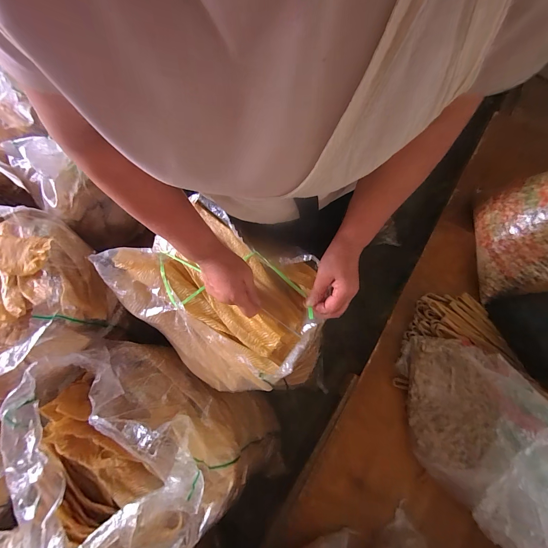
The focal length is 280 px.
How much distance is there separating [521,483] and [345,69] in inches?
39.99

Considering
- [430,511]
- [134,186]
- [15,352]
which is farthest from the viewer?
[430,511]

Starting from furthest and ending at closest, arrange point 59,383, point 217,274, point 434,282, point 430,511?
point 434,282 → point 430,511 → point 59,383 → point 217,274

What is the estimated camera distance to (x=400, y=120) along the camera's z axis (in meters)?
0.194

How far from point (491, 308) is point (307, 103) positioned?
1161 mm

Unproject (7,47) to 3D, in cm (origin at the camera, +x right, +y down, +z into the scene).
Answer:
(-20.0, -17.0, 21.0)

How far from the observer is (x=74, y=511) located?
0.522 m

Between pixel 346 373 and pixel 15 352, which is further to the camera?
pixel 346 373

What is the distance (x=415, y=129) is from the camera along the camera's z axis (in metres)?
0.201

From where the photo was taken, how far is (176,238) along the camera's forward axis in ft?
1.280

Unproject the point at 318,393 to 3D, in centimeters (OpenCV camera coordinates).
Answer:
(18.0, 48.0, 112.9)

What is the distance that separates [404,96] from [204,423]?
0.611m

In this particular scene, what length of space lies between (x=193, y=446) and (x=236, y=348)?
21.0 cm

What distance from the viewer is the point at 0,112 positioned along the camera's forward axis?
0.864 metres

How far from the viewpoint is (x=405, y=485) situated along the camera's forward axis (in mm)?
862

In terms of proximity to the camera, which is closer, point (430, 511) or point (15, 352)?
point (15, 352)

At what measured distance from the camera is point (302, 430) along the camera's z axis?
105.1 cm

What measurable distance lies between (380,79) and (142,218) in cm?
31.1

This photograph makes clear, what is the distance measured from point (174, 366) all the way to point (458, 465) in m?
0.825

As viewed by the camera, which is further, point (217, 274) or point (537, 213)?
point (537, 213)

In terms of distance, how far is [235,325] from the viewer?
0.491 m

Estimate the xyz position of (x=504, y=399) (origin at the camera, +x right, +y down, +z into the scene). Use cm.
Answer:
(63.9, 34.8, 77.5)

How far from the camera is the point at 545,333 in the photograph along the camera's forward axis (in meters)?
0.864
